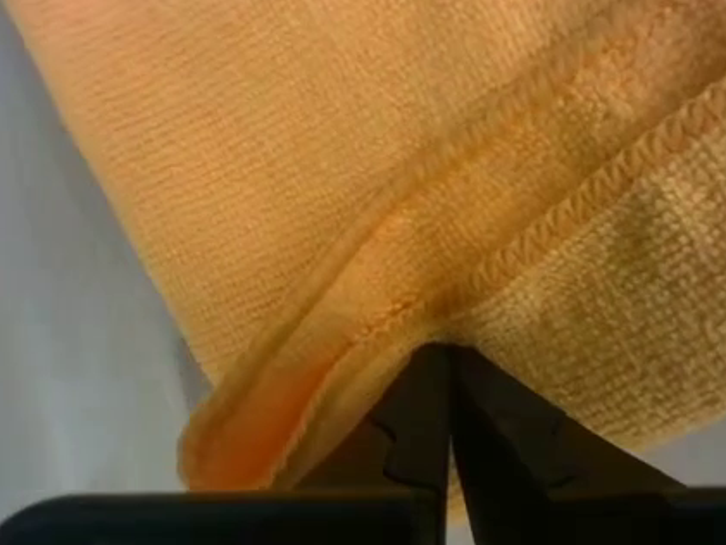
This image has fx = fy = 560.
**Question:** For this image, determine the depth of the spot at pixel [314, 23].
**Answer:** The distance between the lens and the spot at pixel [314, 23] is 99 mm.

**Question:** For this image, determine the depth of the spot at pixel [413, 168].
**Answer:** The distance between the lens and the spot at pixel [413, 168] is 96 mm.

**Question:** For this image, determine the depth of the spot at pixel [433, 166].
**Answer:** The distance between the lens and the spot at pixel [433, 166] is 95 mm.

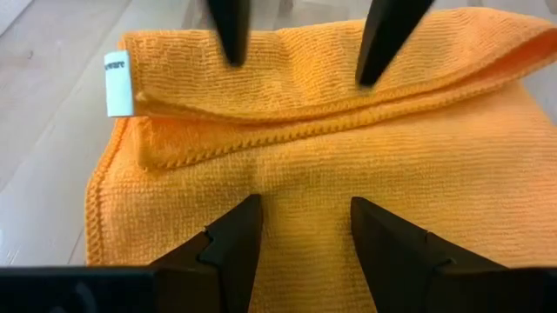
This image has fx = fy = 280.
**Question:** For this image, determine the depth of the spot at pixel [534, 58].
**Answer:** The distance between the lens and the spot at pixel [534, 58] is 127 mm.

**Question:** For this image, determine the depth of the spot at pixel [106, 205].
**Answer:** The distance between the lens and the spot at pixel [106, 205] is 99 mm.

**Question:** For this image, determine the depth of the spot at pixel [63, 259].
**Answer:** The distance between the lens and the spot at pixel [63, 259] is 98 mm.

